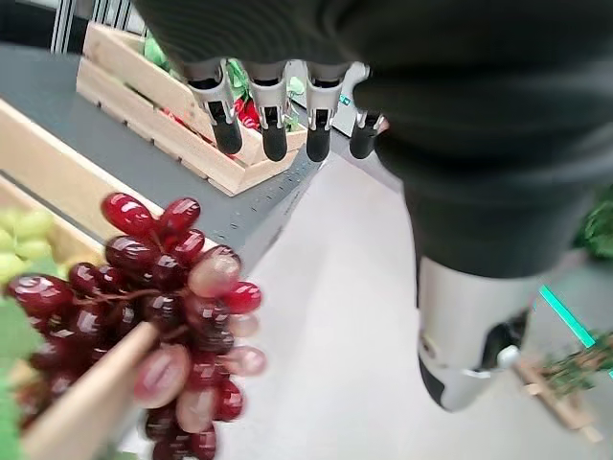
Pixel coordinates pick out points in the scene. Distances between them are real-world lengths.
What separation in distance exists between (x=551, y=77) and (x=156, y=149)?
701 mm

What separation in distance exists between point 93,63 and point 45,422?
0.721m

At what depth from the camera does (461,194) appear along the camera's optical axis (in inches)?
2.48

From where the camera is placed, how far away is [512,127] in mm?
51

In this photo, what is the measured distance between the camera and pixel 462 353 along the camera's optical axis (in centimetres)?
9.0

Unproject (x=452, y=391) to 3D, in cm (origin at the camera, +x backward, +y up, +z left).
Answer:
(-10.3, -4.9, -4.8)

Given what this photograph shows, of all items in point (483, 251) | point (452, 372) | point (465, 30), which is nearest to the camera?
point (465, 30)

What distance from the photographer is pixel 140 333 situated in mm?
157

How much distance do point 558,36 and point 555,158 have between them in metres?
0.022

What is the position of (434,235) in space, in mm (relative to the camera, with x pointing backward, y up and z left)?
(-75, 3, -30)

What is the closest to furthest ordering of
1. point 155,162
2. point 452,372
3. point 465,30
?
point 465,30, point 452,372, point 155,162

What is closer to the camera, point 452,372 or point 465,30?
point 465,30

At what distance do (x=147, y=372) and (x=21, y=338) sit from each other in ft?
0.203

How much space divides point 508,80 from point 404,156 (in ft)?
0.079

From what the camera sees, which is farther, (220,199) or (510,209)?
(220,199)

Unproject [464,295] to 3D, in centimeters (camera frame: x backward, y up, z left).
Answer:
(-7.9, -1.3, -4.0)

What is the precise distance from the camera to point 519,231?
65 mm

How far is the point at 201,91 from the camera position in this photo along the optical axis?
13.5 centimetres

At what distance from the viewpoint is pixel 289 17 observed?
61mm

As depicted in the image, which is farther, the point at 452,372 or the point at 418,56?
the point at 452,372

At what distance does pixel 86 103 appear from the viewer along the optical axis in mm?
620

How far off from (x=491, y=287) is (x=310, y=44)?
72 millimetres

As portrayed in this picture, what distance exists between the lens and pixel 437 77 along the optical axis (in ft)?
0.170
